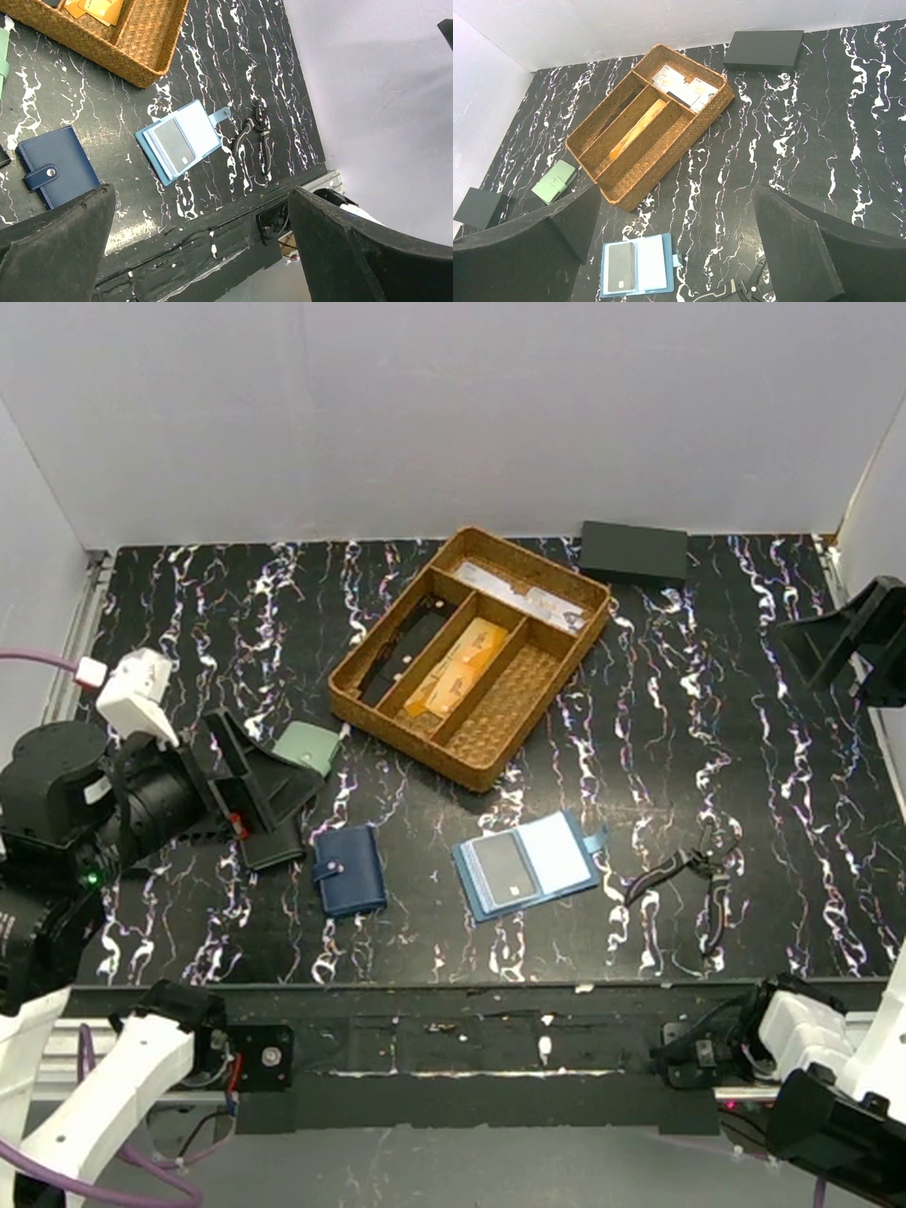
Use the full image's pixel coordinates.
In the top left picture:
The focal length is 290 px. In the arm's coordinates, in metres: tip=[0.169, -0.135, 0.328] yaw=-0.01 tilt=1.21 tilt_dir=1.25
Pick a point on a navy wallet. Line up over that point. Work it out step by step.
Navy wallet: pixel (56, 166)
Spot straight below the gripper: (52, 207)
Offset right in the image ≈ -0.006 m
Offset up in the image ≈ 0.052 m
Image right, in the arm's axes = (cos(yaw), sin(yaw)) = (cos(-0.01), sin(-0.01)) = (1.000, -0.010)
Image up, in the arm's axes = (-sin(yaw), cos(yaw)) = (0.010, 1.000)
Move = offset right * image right + offset up * image up = -0.006 * (1.000, -0.010) + 0.052 * (0.010, 1.000) = (-0.005, 0.052) m
Goal = tip + move = (0.169, -0.135) + (-0.005, 0.052) = (0.164, -0.083) m
Distance to move = sqrt((-0.005)^2 + 0.052^2) = 0.052 m
Lined up already (within 0.02 m)? 0.052 >= 0.02, so no
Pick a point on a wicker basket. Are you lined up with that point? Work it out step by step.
Wicker basket: pixel (93, 48)
Spot straight below the gripper: (52, 207)
Offset right in the image ≈ 0.021 m
Offset up in the image ≈ 0.226 m
Image right, in the arm's axes = (cos(yaw), sin(yaw)) = (cos(-0.01), sin(-0.01)) = (1.000, -0.010)
Image up, in the arm's axes = (-sin(yaw), cos(yaw)) = (0.010, 1.000)
Move = offset right * image right + offset up * image up = 0.021 * (1.000, -0.010) + 0.226 * (0.010, 1.000) = (0.023, 0.226) m
Goal = tip + move = (0.169, -0.135) + (0.023, 0.226) = (0.192, 0.091) m
Distance to move = sqrt(0.023^2 + 0.226^2) = 0.227 m
Lined up (within 0.02 m)? 0.227 >= 0.02, so no
